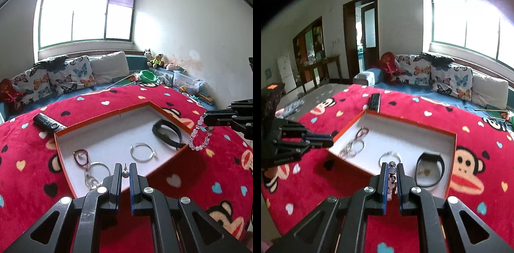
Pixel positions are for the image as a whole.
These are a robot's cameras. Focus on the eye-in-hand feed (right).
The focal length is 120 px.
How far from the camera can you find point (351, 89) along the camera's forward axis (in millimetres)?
627

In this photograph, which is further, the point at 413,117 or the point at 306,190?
the point at 413,117

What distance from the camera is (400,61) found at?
1544 mm

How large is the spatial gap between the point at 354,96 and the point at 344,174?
1.301 feet

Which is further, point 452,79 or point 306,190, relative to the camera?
point 452,79

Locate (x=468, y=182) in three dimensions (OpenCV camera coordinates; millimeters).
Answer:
(187, 127, 205)

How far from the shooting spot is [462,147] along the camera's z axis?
0.28 meters

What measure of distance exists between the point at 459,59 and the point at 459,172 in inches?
77.31

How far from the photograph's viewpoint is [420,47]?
1.50m

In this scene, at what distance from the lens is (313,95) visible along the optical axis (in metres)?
0.65

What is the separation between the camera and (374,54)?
2333 mm

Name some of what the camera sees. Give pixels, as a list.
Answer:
- tray (453,147)
- pale bead bracelet (392,179)

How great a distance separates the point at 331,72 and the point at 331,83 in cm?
28.5

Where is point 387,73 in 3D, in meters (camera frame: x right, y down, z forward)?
(-0.005, -0.717, 1.519)

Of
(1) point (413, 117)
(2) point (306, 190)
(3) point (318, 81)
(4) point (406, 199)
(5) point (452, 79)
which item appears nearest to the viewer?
(4) point (406, 199)

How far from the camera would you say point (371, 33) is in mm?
2092

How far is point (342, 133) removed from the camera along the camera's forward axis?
0.33 m

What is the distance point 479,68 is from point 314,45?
13.114 feet
